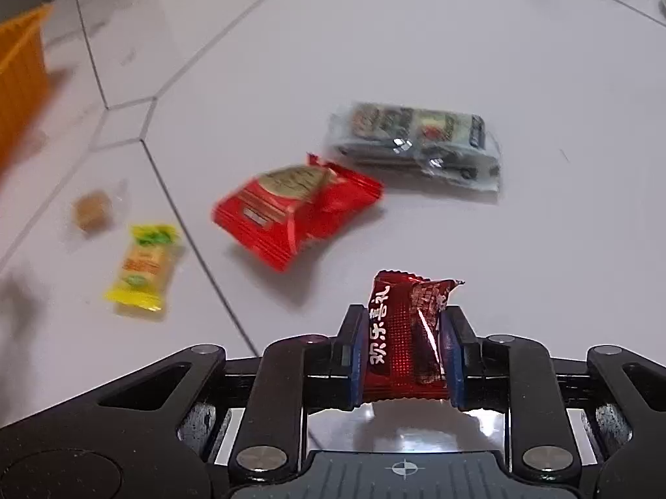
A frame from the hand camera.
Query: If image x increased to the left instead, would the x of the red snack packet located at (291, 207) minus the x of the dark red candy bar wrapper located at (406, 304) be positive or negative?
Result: positive
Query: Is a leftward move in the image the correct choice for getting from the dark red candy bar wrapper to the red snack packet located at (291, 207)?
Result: yes
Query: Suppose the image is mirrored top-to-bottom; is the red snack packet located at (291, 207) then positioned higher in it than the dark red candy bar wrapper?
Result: no
